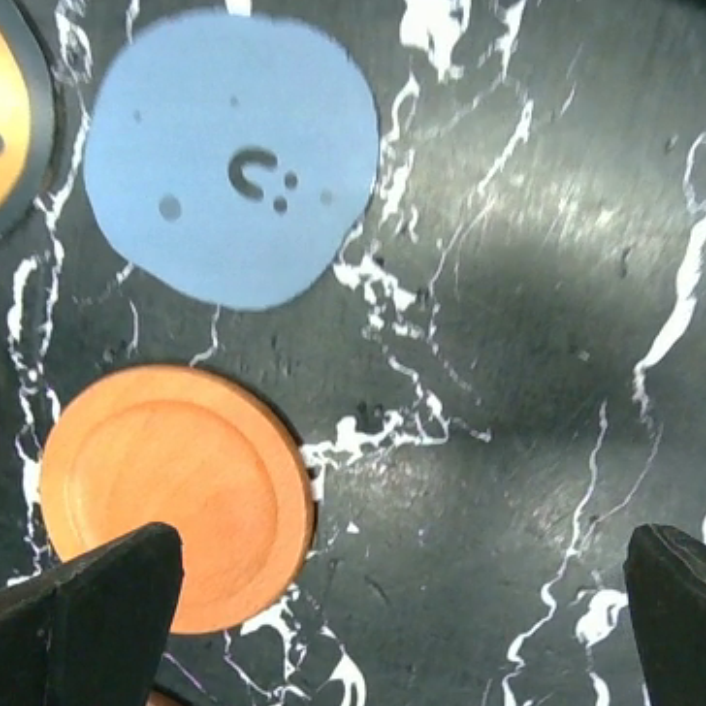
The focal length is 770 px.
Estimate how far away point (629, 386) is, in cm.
22.9
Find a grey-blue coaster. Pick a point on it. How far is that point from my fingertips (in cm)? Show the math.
Where the fingertips would meet: pixel (402, 537), depth ≈ 14.9 cm
Grey-blue coaster: pixel (233, 134), depth ≈ 21.9 cm
Ahead = object depth - fingertip depth = 21.9 - 14.9 = 7.0 cm
Right of the fingertips ≈ -5.3 cm
Down from the fingertips ≈ -10.8 cm
Distance = sqrt(ahead^2 + right^2 + down^2) = sqrt(7.0^2 + (-5.3)^2 + (-10.8)^2) = 13.9 cm
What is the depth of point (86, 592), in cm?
10.7
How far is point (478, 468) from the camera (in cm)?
23.9
